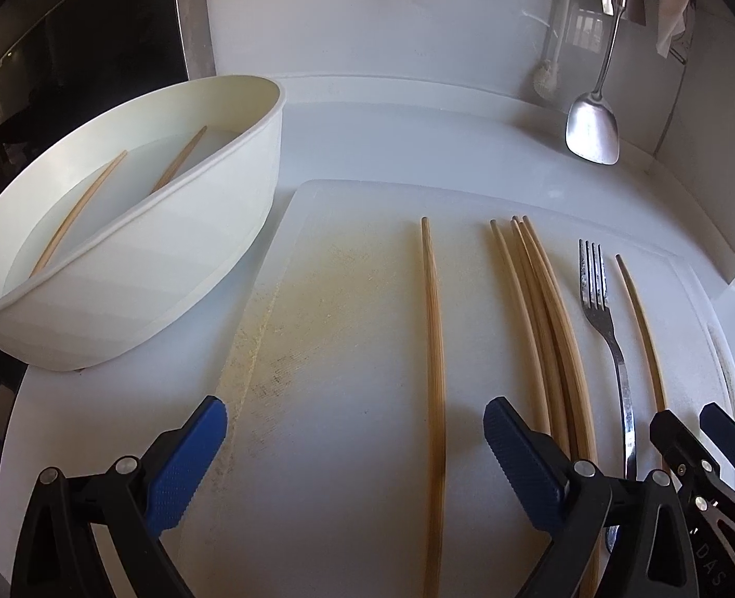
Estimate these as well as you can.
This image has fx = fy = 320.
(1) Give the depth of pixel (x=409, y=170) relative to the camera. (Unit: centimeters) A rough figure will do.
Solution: 25
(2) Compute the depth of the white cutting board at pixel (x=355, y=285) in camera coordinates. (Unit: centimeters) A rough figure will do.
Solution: 16
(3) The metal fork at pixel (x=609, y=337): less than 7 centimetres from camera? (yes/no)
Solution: No
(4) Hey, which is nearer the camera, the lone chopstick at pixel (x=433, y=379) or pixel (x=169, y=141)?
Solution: lone chopstick at pixel (x=433, y=379)
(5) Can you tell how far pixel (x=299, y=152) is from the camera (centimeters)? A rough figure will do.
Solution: 26
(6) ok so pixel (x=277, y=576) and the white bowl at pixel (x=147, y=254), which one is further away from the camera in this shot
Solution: white bowl at pixel (x=147, y=254)
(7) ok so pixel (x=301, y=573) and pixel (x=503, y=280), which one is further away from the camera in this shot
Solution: pixel (x=503, y=280)
